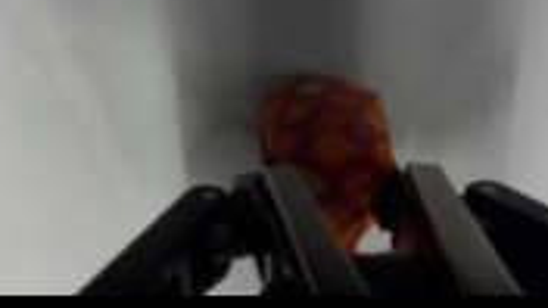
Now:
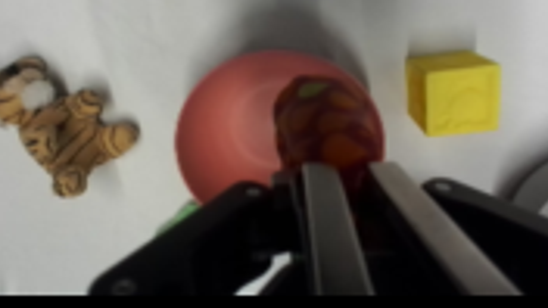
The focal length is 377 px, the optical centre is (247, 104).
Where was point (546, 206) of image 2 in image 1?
out of view
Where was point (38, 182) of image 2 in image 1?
out of view
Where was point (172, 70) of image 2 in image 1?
out of view
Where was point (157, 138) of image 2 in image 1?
out of view
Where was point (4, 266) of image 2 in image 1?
out of view
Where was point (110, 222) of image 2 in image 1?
out of view
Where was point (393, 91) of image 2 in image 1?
out of view
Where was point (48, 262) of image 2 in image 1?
out of view
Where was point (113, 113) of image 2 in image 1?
out of view
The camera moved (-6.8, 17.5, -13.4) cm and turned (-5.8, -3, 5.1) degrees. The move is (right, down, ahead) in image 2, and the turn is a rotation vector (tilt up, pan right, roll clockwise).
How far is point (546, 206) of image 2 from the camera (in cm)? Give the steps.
Match in image 1: out of view, so can't triangulate
Depth by eye: about 31.7 cm
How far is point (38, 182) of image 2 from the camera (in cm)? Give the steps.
Match in image 1: out of view, so can't triangulate
Depth by eye: about 41.4 cm
